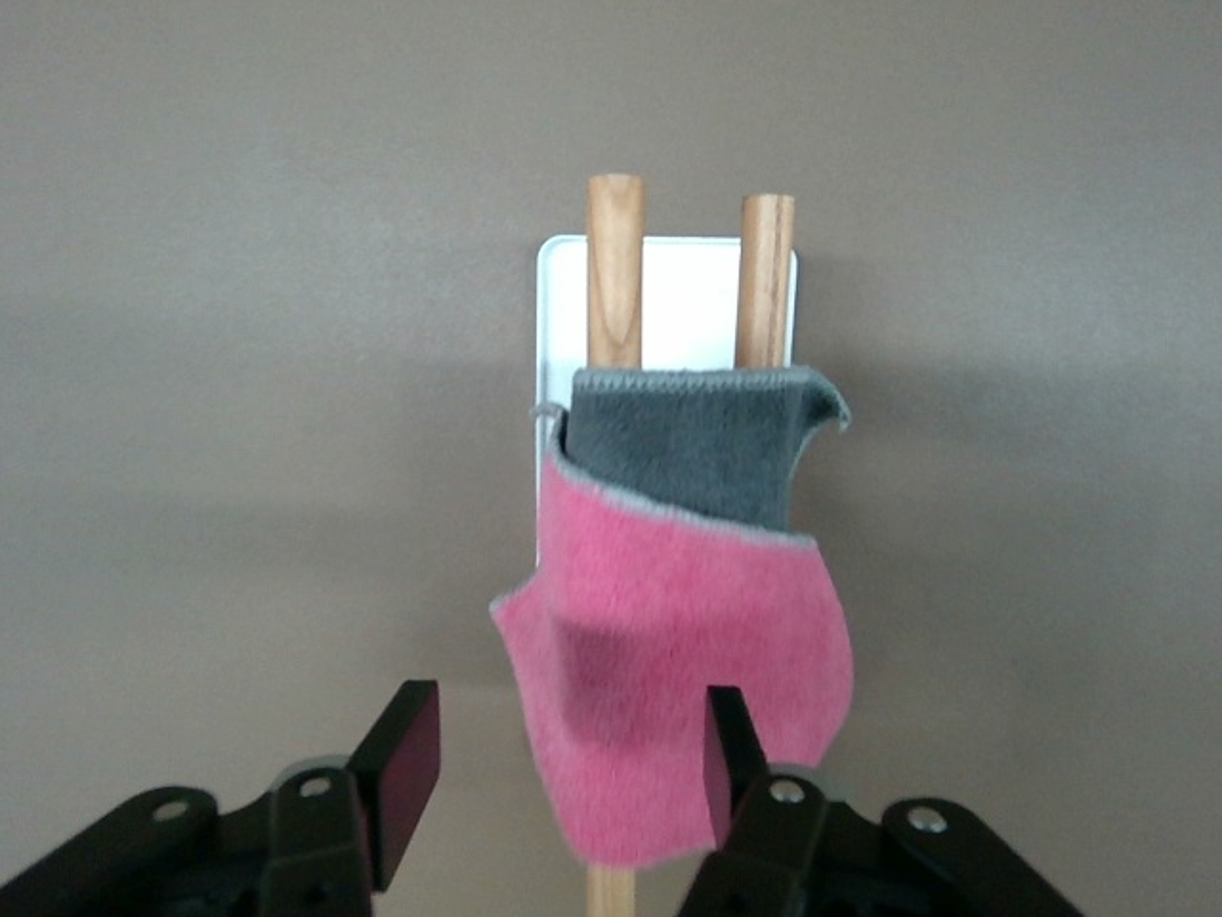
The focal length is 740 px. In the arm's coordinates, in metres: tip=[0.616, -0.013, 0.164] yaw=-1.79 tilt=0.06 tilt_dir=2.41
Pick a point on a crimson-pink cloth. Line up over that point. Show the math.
Crimson-pink cloth: pixel (652, 602)
Spot straight below the gripper: (582, 681)
Offset right in the image ≈ 0.019 m
Offset up in the image ≈ 0.022 m
Image right, in the arm's axes = (cos(yaw), sin(yaw)) = (cos(-1.79), sin(-1.79)) = (-0.217, -0.976)
Image up, in the arm's axes = (-sin(yaw), cos(yaw)) = (0.976, -0.217)
Move = offset right × image right + offset up × image up = 0.019 × (-0.217, -0.976) + 0.022 × (0.976, -0.217) = (0.017, -0.023) m
New position = tip + move = (0.616, -0.013) + (0.017, -0.023) = (0.633, -0.036) m
Distance to move = √(0.017² + (-0.023)²) = 0.029 m
Lined up before the move (within 0.02 m)? 0.029 ≥ 0.02, so no
